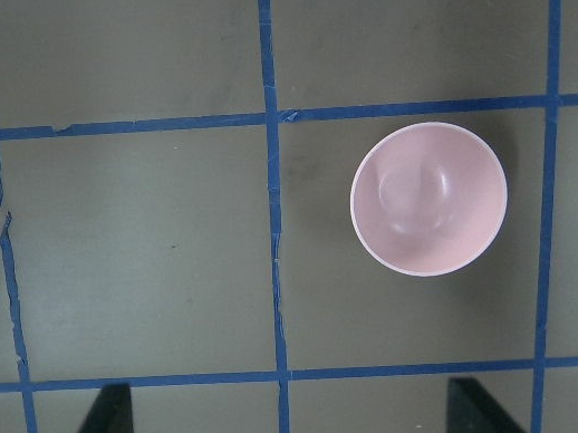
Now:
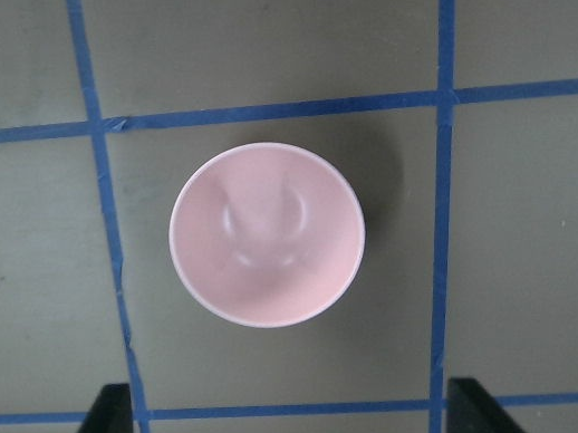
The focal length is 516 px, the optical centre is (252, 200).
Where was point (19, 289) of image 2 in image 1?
[187, 257]
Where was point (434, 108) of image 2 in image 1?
[543, 109]
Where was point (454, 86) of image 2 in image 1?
[559, 92]
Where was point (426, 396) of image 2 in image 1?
[532, 356]
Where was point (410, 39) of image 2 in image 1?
[526, 54]
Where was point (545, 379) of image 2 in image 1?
out of view
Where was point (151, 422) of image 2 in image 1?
[289, 382]
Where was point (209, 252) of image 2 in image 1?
[364, 220]
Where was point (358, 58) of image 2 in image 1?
[486, 67]
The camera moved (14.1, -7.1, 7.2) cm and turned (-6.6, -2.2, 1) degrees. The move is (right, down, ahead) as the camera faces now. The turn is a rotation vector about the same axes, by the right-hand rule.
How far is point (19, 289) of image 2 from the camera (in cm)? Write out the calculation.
In image 1: (187, 257)
Lens distortion: small
Corrected for the turn = (187, 257) rotated by (6.6, 2.2, -1) degrees = (208, 198)
Disparity in x = 208 − 19 = 189 px
Pixels from centre = 208 − 252 = -44 px
Depth = (focal length × move right − pixels from centre × move ahead) ÷ disparity = (516 × 14.1 − (-44) × 7.2) ÷ 189 = (7275.6 − (-316.8)) ÷ 189 = 7592.4 ÷ 189 = 40.2 cm
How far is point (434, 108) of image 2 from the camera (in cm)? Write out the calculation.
In image 1: (543, 109)
Lens distortion: small
Corrected for the turn = (543, 109) rotated by (6.6, 2.2, -1) degrees = (576, 38)
Disparity in x = 576 − 434 = 142 px
Pixels from centre = 576 − 252 = 324 px
Depth = (focal length × move right − pixels from centre × move ahead) ÷ disparity = (516 × 14.1 − 324 × 7.2) ÷ 142 = (7275.6 − 2332.8) ÷ 142 = 4942.8 ÷ 142 = 34.8 cm
